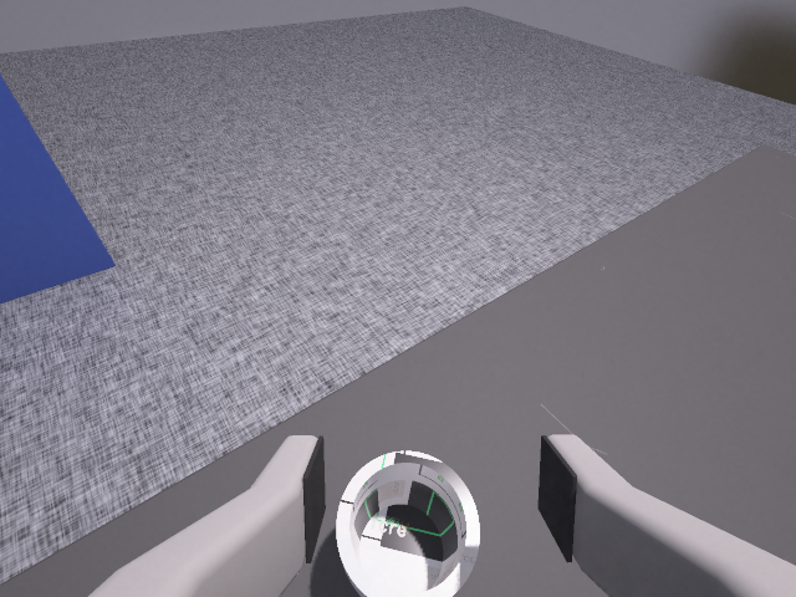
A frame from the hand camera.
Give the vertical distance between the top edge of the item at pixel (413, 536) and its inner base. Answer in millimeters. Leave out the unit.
44

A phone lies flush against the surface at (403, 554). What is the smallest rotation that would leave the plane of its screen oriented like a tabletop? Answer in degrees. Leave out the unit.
0

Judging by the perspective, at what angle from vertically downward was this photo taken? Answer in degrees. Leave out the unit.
44

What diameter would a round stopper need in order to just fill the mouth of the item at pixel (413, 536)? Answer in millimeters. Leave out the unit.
44

